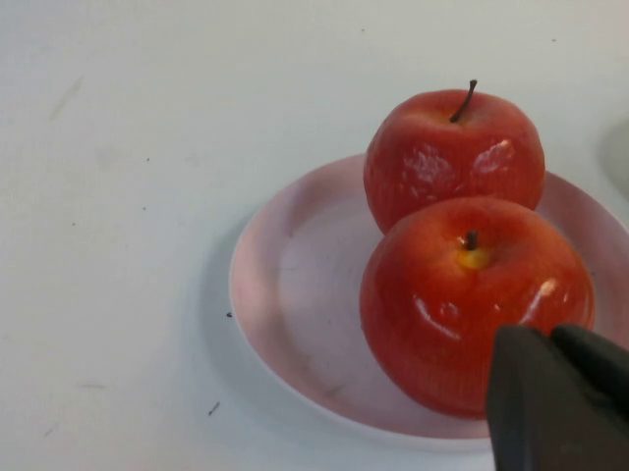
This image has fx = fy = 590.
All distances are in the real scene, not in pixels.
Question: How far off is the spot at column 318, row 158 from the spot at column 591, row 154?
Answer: roughly 16.3 centimeters

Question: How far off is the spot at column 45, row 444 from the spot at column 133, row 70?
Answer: roughly 34.0 centimeters

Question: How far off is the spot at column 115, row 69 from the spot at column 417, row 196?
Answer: roughly 35.2 centimeters

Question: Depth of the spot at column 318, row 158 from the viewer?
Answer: Close to 37.9 centimeters.

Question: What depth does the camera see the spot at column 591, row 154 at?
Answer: That's 35.5 centimeters.

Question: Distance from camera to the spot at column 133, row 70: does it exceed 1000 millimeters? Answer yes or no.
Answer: no

